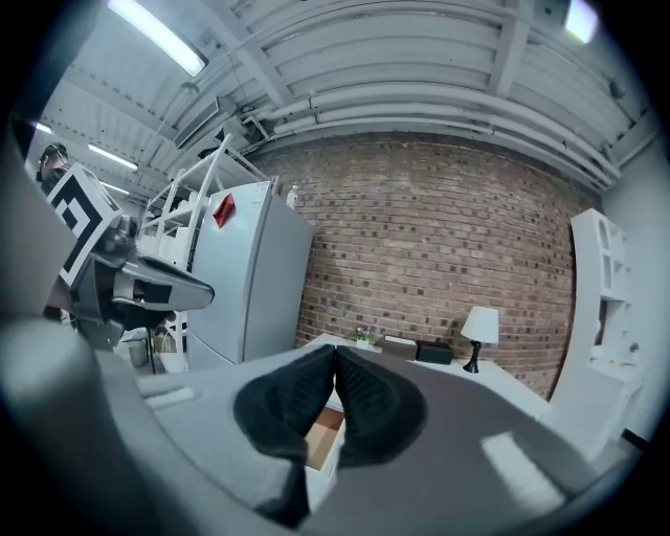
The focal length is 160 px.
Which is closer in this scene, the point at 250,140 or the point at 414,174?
the point at 414,174

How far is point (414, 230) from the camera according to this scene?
1029 millimetres

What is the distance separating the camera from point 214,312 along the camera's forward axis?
66.5 centimetres

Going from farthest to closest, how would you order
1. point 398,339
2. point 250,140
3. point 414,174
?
point 250,140 > point 414,174 > point 398,339

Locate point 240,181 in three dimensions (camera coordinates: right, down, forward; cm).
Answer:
(-86.5, -79.9, 123.4)

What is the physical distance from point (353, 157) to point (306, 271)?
1.104 meters

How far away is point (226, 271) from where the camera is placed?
66.5 centimetres

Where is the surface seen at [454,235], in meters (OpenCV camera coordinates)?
(0.837, -0.230, 0.934)

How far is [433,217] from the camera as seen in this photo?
3.261 ft

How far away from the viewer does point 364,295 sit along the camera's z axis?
107.8 centimetres

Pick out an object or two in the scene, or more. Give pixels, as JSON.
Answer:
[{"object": "drawer", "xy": [322, 427]}]

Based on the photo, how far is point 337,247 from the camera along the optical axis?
3.898 ft

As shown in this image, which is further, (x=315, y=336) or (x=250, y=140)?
(x=250, y=140)

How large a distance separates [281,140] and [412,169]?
1.608 meters

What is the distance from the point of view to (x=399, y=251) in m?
1.043

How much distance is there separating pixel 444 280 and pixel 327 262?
83.8cm

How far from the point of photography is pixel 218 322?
0.648 metres

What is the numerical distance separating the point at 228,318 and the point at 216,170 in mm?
1003
